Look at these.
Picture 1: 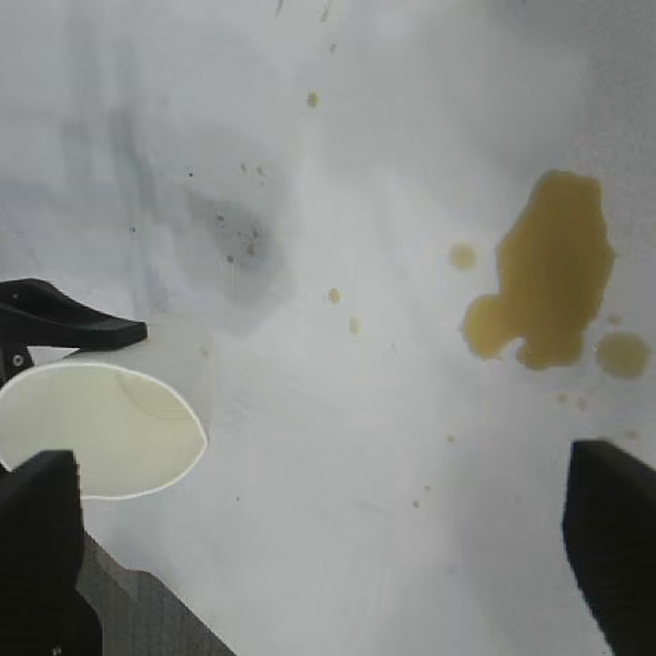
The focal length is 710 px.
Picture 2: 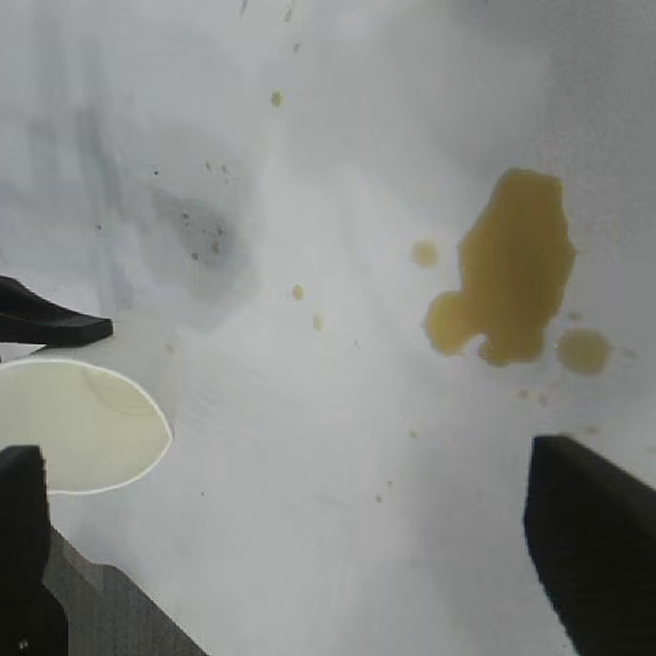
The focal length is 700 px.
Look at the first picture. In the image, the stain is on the right.
